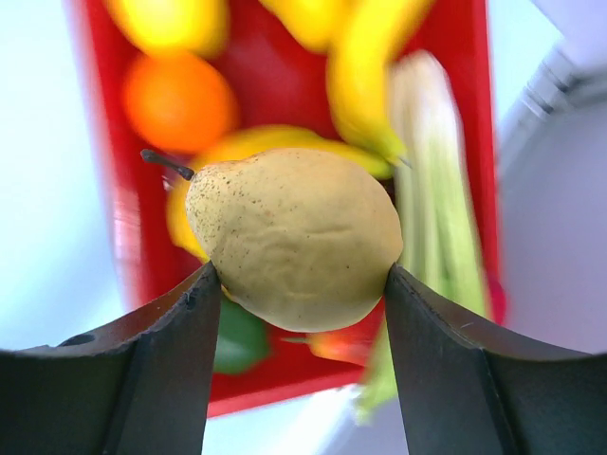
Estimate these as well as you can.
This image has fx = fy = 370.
> Planning a pinch grasp on the tan-yellow pear: how wide is it?
About 0.069 m across.
> the depth at the tan-yellow pear?
It's 0.121 m away.
